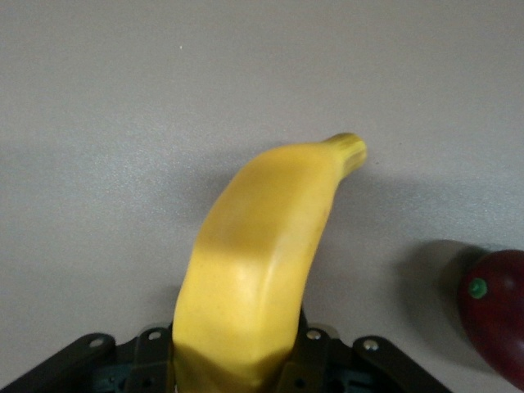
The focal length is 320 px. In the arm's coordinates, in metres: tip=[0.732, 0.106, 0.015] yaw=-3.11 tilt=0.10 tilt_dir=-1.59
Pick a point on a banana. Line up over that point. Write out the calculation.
Banana: pixel (237, 310)
Going straight down, the gripper lands at: (244, 320)
Gap right in the image ≈ 0.002 m
Gap up in the image ≈ 0.026 m
Image right, in the arm's axes = (cos(yaw), sin(yaw)) = (cos(-3.11), sin(-3.11)) = (-1.000, -0.032)
Image up, in the arm's axes = (-sin(yaw), cos(yaw)) = (0.032, -1.000)
Move = gap right × image right + gap up × image up = 0.002 × (-1.000, -0.032) + 0.026 × (0.032, -1.000) = (-0.001, -0.026) m
Goal = tip + move = (0.732, 0.106) + (-0.001, -0.026) = (0.731, 0.080) m
Distance to move = √((-0.001)² + (-0.026)²) = 0.026 m
Lined up before moving (within 0.02 m)? 0.026 ≥ 0.02, so no
